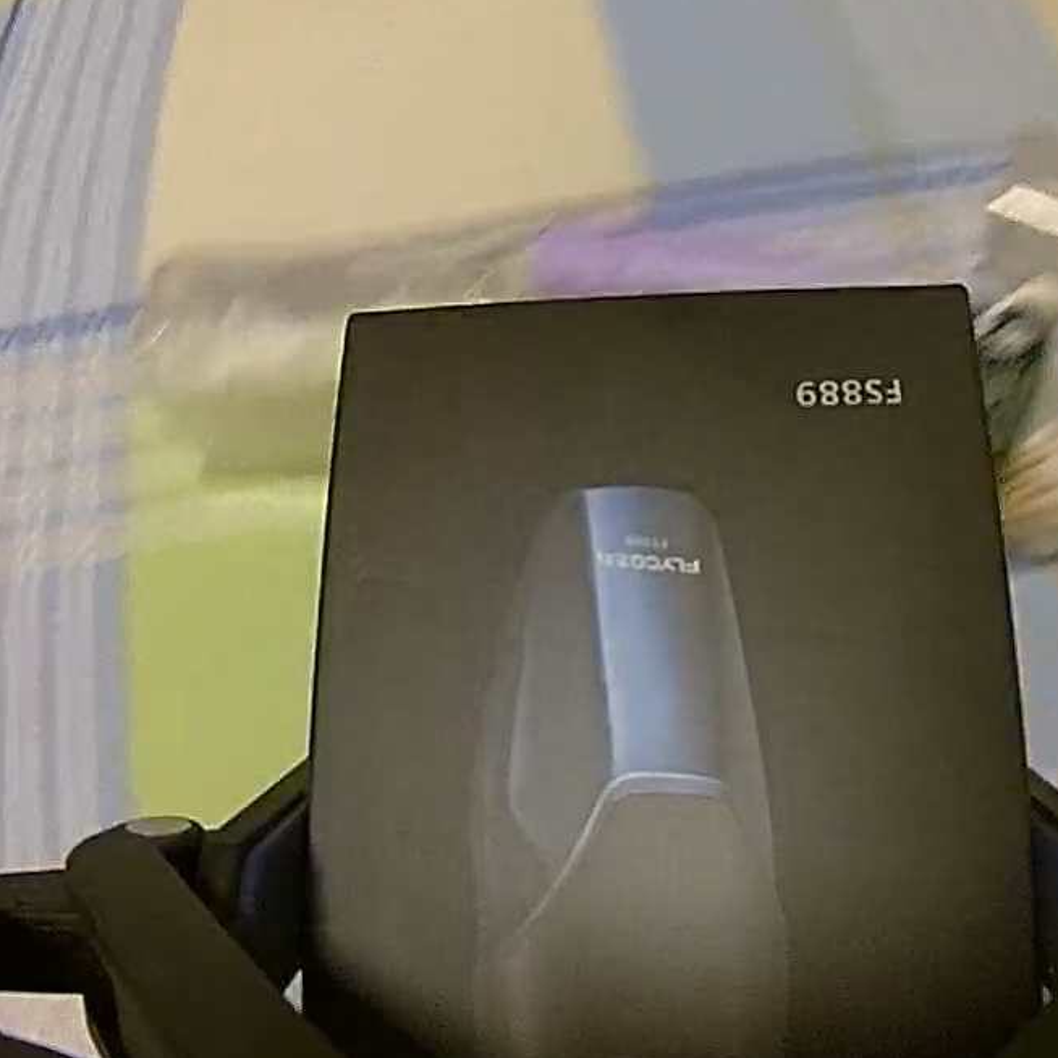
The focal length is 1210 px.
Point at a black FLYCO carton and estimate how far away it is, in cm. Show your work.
Position in the image: (672, 759)
Endpoints: (314, 714), (1014, 679)
Span in the image = sqrt((1014 - 314)^2 + (714 - 679)^2) = 701 px
Physical span: about 7.5 cm
Depth = focal length * physical span / span in the image = 1210 * 7.5 / 701 = 12.9 cm
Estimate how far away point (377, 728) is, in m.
0.125
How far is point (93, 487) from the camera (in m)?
0.286
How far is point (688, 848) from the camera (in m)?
0.116
